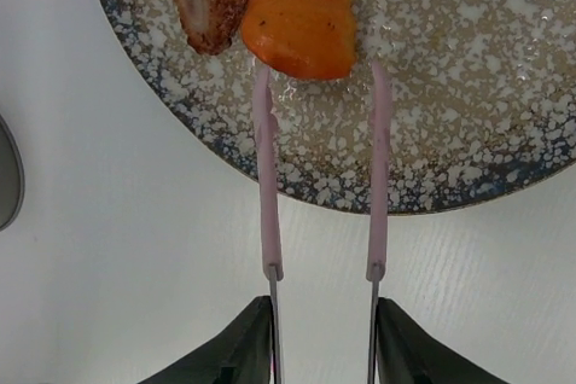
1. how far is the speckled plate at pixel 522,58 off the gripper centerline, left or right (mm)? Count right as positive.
84
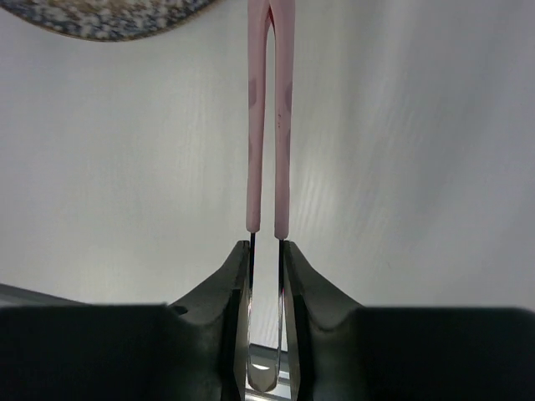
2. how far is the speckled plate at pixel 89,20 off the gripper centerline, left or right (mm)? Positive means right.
-109
